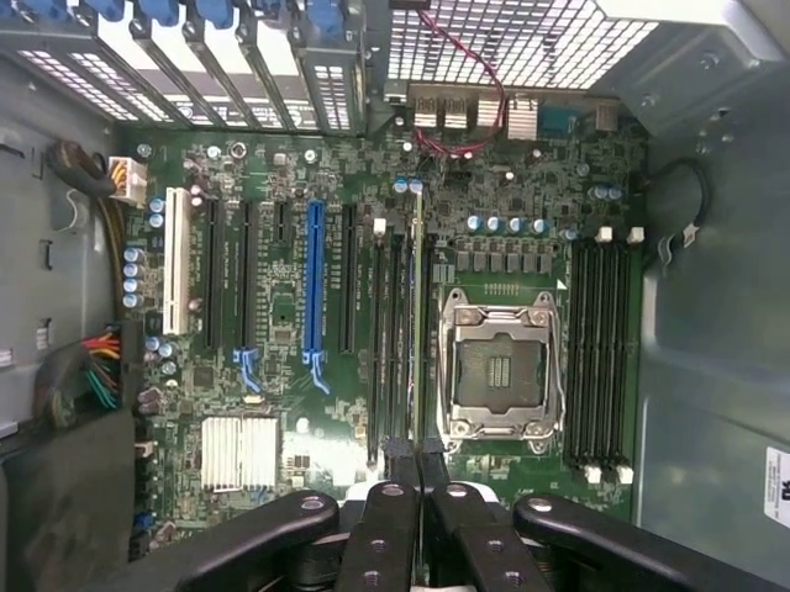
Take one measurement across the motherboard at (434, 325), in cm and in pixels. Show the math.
Real span ~ 30.4 cm
Edge pixels: (147, 338), (638, 316)
Apparent span = sqrt((638 - 147)**2 + (338 - 316)**2) = 491 px
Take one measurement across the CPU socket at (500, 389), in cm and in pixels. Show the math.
Real span ~ 8.2 cm
Edge pixels: (498, 438), (504, 306)
Apparent span = sqrt((504 - 498)**2 + (438 - 306)**2) = 132 px
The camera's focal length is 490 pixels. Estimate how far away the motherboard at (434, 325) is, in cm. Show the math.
Depth = focal length * real span / apparent span = 490 * 30.4 / 491 = 30.3 cm
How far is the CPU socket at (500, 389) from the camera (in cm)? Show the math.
Depth = focal length * real span / apparent span = 490 * 8.2 / 132 = 30.4 cm
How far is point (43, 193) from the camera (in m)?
0.231
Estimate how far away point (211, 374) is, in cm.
29.7
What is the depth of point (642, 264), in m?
0.309
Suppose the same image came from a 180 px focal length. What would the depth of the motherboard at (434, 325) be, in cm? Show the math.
Depth = focal length * real span / apparent span = 180 * 30.4 / 491 = 11.1 cm
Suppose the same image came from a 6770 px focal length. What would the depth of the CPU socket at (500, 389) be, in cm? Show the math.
Depth = focal length * real span / apparent span = 6770 * 8.2 / 132 = 420.6 cm
